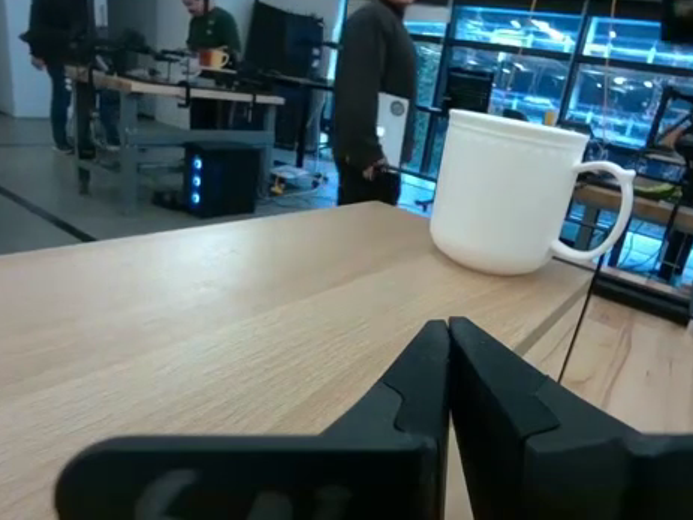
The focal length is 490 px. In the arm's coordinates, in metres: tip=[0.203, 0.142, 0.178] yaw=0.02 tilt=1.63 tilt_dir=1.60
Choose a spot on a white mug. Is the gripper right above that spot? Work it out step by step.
White mug: at (512, 167)
Going straight down, the gripper lands at: (404, 517)
Offset right in the image ≈ 0.046 m
Offset up in the image ≈ 0.165 m
Image right, in the arm's axes = (cos(yaw), sin(yaw)) = (cos(0.02), sin(0.02)) = (1.000, 0.020)
Image up, in the arm's axes = (-sin(yaw), cos(yaw)) = (-0.020, 1.000)
Move = offset right * image right + offset up * image up = 0.046 * (1.000, 0.020) + 0.165 * (-0.020, 1.000) = (0.043, 0.166) m
Target = tip + move = (0.203, 0.142) + (0.043, 0.166) = (0.246, 0.308) m
Distance to move = sqrt(0.043^2 + 0.166^2) = 0.171 m
Lined up (within 0.02 m)? 0.171 >= 0.02, so no
